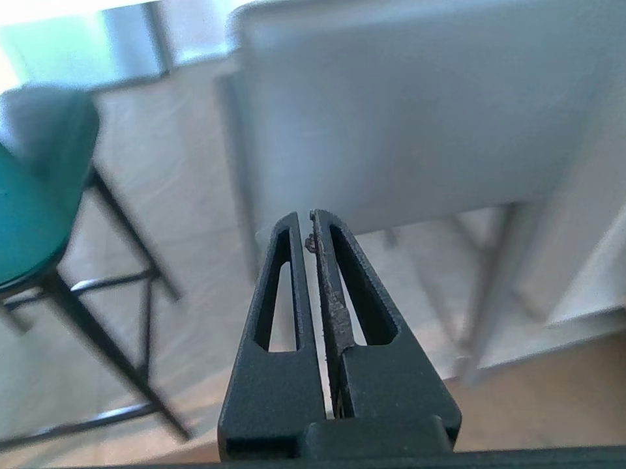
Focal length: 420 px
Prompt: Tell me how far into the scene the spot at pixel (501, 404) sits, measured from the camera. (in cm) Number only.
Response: 91.0

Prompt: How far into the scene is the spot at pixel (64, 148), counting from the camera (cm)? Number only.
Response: 52.7

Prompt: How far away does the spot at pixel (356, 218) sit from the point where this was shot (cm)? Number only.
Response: 48.2

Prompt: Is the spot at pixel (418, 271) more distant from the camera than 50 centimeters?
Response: yes

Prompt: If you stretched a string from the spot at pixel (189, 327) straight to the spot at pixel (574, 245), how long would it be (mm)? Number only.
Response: 857

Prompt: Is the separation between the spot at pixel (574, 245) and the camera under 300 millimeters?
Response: no

